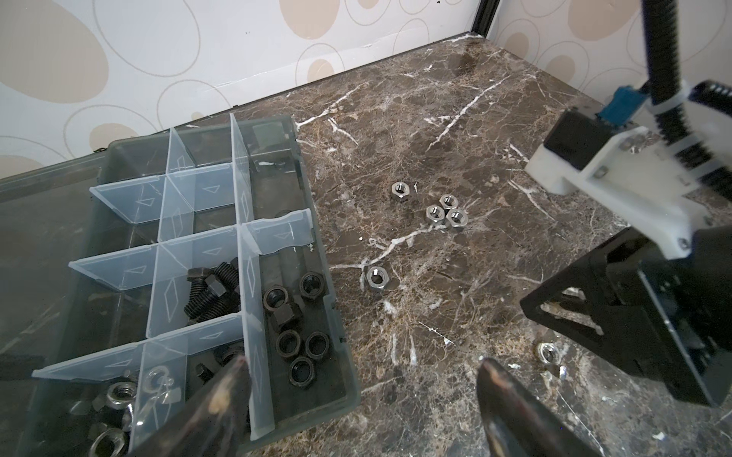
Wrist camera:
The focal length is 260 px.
Q1. If this photo were flipped upside down, would the black nut at x=318, y=341 appear below the stray nut at x=435, y=213?
A1. no

Q2. An arrow drawn on the photo from the stray nut at x=435, y=213 to the black nut at x=318, y=341 points which way horizontally, left or right?
A2. left

Q3. Sliding the stray nut at x=435, y=213 away from the black nut at x=318, y=341? Push it left or right, as the camera sees it?
A3. right

